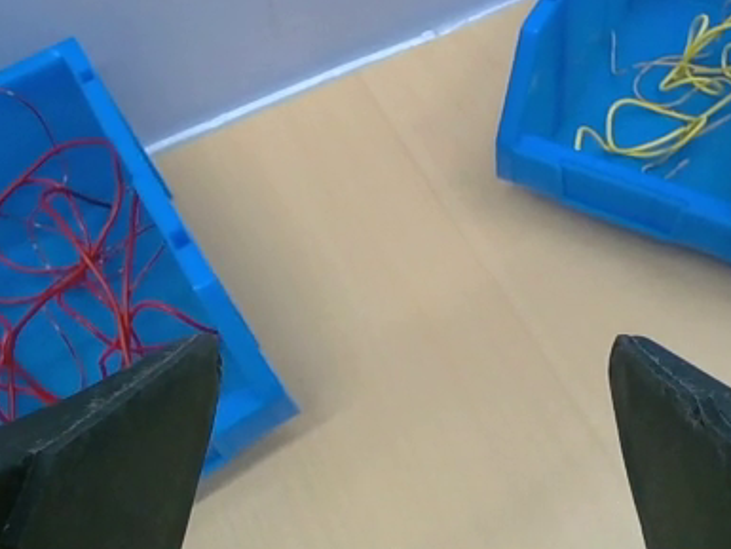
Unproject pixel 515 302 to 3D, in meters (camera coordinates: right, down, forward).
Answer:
(0.088, 0.017, 0.428)

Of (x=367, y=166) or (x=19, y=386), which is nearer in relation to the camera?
(x=19, y=386)

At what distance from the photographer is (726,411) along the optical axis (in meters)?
0.095

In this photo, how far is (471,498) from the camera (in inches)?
14.78

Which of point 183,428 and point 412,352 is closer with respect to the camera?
point 183,428

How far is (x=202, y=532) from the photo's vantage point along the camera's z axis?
393 mm

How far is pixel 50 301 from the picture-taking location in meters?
0.472

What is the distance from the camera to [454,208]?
1.545 ft

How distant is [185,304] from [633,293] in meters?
0.266

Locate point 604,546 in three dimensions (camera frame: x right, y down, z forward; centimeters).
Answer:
(11.6, 13.2, 35.1)

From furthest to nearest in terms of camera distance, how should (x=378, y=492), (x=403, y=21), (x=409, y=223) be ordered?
(x=403, y=21), (x=409, y=223), (x=378, y=492)

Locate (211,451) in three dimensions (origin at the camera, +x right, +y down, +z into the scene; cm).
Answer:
(-7.4, 8.6, 37.2)

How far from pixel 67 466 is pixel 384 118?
17.66 inches

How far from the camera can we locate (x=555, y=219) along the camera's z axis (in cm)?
45.3

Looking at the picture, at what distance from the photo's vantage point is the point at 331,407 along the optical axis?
416 mm

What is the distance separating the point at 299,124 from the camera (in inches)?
20.97

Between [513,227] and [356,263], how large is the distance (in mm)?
100

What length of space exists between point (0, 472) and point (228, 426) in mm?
283

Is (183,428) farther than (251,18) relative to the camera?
No

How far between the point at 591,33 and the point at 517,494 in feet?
0.967

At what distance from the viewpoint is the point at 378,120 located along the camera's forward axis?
0.521 meters

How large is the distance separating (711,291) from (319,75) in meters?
0.315

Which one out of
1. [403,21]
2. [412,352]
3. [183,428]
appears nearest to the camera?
[183,428]
